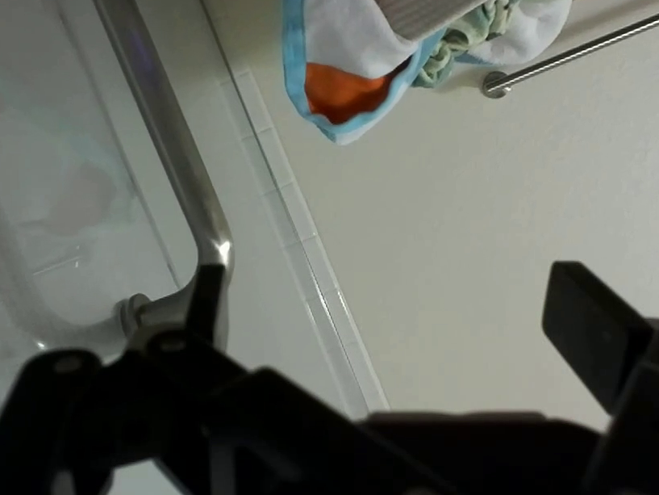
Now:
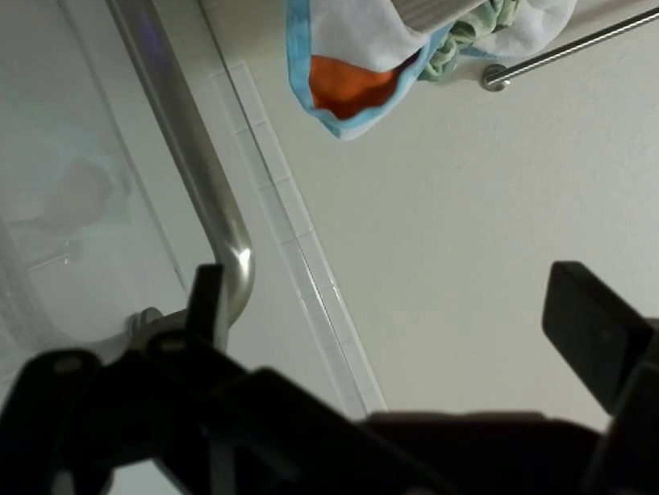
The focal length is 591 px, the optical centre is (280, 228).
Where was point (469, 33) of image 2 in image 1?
[462, 41]
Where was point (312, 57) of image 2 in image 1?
[307, 65]
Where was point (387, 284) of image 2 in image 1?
[390, 288]
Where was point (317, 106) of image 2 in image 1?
[312, 111]
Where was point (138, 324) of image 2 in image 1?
[128, 310]
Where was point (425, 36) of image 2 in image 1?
[415, 44]
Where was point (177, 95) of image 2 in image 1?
[164, 99]
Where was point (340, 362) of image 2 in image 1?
[344, 365]
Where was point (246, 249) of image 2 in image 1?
[226, 242]
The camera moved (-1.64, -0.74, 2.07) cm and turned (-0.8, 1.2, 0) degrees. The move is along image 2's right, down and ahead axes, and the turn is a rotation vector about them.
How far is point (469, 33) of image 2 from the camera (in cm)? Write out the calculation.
Same point in image 1: (462, 41)
Lens distortion: small
Corrected for the turn = (462, 41) rotated by (0.8, -1.2, 0) degrees = (449, 33)
Parallax in x = 449 - 469 = -20 px
Pixels from centre = 449 - 280 = 169 px
Depth = (focal length × move right - pixels from centre × move ahead) / parallax = (591 × (-1.64) - 169 × 2.07) / (-20) = (-969.24 - 349.83) / (-20) = -1319.07 / (-20) = 66.0 cm
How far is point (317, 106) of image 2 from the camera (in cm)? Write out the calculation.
Same point in image 1: (312, 111)
Lens distortion: small
Corrected for the turn = (312, 111) rotated by (0.8, -1.2, 0) degrees = (300, 103)
Parallax in x = 300 - 317 = -17 px
Pixels from centre = 300 - 280 = 20 px
Depth = (focal length × move right - pixels from centre × move ahead) / parallax = (591 × (-1.64) - 20 × 2.07) / (-17) = (-969.24 - 41.4) / (-17) = -1010.64 / (-17) = 59.4 cm
